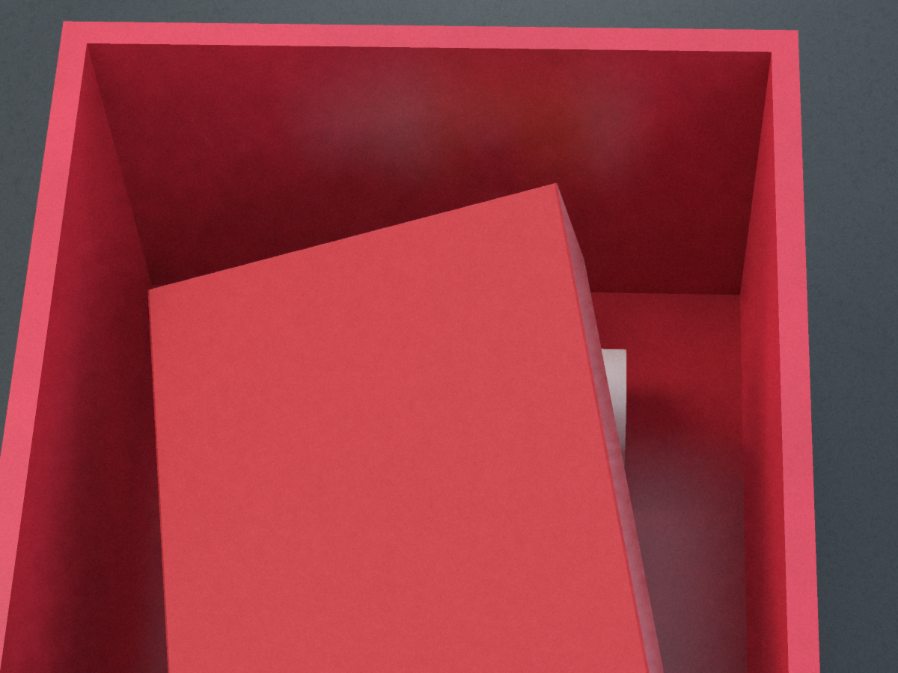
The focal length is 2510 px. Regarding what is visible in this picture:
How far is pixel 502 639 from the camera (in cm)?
75.8

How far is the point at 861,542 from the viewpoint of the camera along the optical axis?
0.968m

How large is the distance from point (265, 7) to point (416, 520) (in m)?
0.381

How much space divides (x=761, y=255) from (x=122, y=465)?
0.856 feet

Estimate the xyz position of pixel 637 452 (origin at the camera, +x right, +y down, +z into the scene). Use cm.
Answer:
(7.4, 4.5, 98.7)

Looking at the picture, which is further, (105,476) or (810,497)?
(105,476)

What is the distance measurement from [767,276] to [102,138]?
0.248 m

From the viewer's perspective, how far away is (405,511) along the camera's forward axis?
0.794 m

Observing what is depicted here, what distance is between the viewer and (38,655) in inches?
32.53

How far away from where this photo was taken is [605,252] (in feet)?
3.269

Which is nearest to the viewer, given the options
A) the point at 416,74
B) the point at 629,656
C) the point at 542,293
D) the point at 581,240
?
the point at 629,656

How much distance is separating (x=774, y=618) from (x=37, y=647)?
0.793ft

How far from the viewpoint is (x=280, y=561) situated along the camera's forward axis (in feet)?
2.610

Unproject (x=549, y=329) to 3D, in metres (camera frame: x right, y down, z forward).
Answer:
(0.033, -0.002, 0.821)

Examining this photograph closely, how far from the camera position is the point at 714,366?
1005mm

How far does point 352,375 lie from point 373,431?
0.082ft

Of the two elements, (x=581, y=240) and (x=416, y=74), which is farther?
(x=581, y=240)

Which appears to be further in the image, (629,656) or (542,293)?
(542,293)

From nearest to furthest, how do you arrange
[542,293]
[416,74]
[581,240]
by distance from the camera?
[542,293], [416,74], [581,240]

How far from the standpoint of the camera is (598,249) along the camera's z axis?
99.5 cm

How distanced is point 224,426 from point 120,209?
0.519 feet

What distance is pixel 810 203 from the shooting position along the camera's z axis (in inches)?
41.13

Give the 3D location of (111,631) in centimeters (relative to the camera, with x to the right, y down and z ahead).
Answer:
(-12.9, 11.3, 95.7)
